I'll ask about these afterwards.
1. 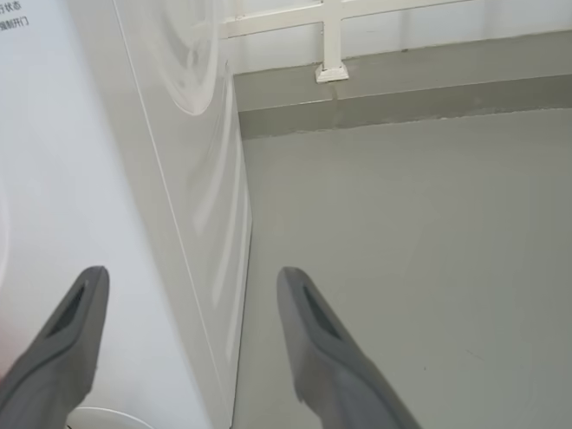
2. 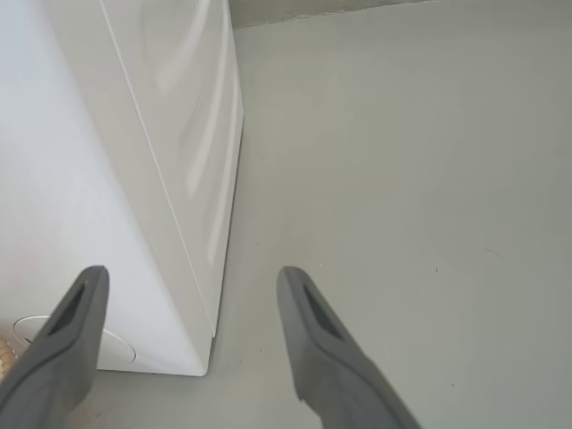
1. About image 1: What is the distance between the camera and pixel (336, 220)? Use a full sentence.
Looking through the camera, pixel (336, 220) is about 77.0 cm away.
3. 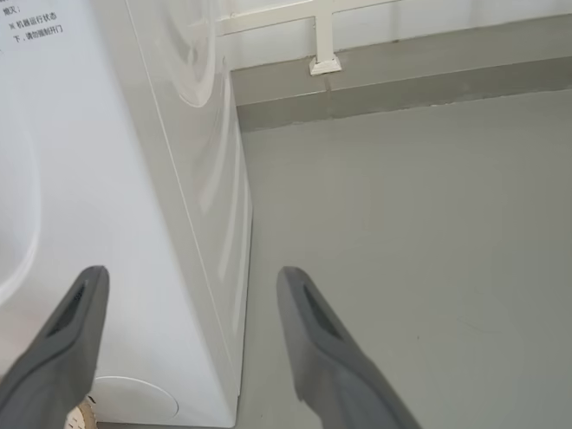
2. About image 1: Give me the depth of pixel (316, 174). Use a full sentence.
Looking through the camera, pixel (316, 174) is about 89.5 cm away.
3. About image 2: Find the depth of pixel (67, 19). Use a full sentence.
The estimated depth of pixel (67, 19) from the camera is 15.3 cm.
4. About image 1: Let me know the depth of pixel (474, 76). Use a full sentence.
Measured from the camera, pixel (474, 76) is 101.4 cm away.
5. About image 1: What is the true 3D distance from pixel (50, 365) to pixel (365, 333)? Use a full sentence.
The real-world distance between pixel (50, 365) and pixel (365, 333) is approximately 53.7 cm.
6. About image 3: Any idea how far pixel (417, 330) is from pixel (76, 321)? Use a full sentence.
distance from pixel (417, 330) to pixel (76, 321) is roughly 55.3 cm
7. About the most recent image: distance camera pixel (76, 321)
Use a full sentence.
Relative to the camera, pixel (76, 321) sits at a depth of 7.7 cm.
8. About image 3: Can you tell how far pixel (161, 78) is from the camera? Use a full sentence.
The camera sees pixel (161, 78) at a depth of 29.2 cm.
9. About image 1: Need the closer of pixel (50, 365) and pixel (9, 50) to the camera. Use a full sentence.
Of pixel (50, 365) and pixel (9, 50), the camera is closer to pixel (50, 365).
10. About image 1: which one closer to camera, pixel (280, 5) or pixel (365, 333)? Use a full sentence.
Depth-wise, of pixel (280, 5) and pixel (365, 333), the nearer is pixel (365, 333).
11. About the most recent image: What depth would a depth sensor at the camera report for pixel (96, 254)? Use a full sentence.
Judging by eye, pixel (96, 254) is 28.9 cm from the camera.
